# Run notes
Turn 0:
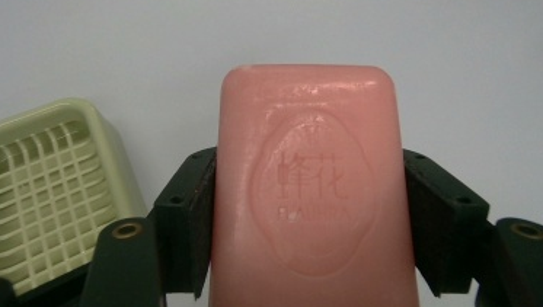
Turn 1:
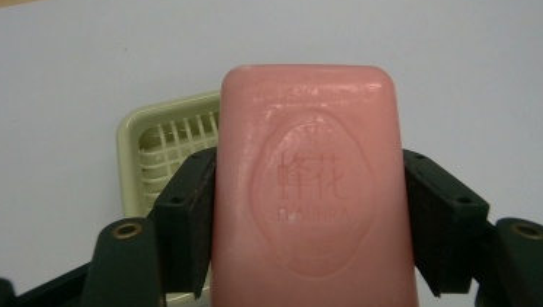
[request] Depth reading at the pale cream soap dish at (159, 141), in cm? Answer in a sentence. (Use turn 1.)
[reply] It's roughly 20.9 cm from the lens.
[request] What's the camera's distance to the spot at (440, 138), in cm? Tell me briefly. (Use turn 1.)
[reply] Estimated at 23.8 cm.
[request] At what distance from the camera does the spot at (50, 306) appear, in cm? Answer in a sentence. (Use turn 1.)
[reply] Its depth is about 6.1 cm.
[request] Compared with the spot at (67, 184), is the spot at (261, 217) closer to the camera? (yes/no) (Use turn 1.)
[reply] Yes.
